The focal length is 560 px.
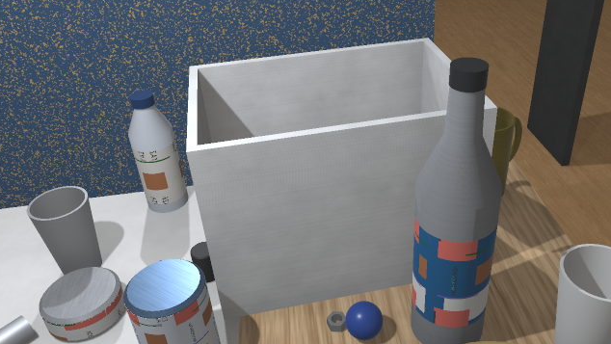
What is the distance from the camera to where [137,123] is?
737mm

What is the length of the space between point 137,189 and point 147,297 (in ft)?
2.358

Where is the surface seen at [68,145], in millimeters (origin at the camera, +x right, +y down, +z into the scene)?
(-464, -52, 1128)

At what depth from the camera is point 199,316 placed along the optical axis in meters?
0.528

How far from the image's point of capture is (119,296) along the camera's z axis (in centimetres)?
64.1

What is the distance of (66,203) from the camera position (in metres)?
0.703

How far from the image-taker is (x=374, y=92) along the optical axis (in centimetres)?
72.0

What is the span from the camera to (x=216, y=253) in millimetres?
577

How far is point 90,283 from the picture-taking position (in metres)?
0.647

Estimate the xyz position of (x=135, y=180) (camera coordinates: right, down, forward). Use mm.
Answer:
(-353, 18, 1188)

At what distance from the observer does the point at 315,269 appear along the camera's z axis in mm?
612

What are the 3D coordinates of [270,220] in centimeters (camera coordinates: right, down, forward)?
(-3.5, 4.8, 56.5)

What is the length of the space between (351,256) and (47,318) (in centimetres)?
32.8

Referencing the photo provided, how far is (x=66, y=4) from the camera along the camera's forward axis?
38.49 inches
